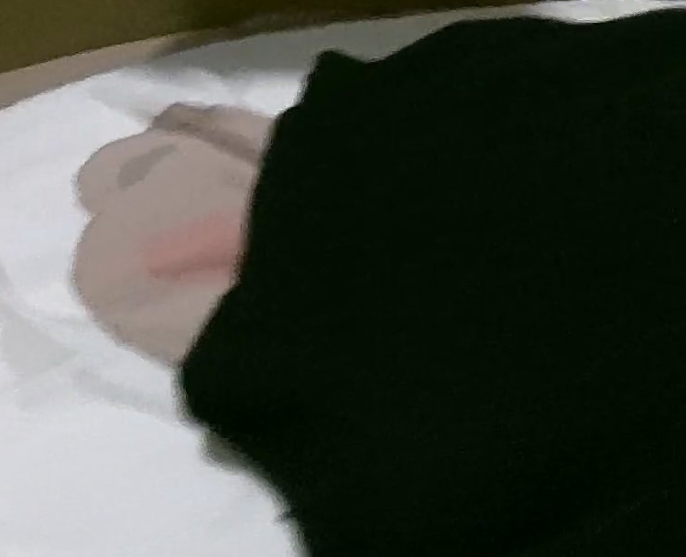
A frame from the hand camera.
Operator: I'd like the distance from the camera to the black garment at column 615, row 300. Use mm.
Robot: 200 mm
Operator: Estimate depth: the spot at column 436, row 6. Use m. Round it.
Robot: 0.45 m
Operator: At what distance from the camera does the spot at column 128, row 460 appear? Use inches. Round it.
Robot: 7 in
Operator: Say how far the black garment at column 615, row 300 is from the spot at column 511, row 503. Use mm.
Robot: 79 mm
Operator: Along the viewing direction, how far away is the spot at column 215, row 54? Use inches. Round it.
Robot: 15 in
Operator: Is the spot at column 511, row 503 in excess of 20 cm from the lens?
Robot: No
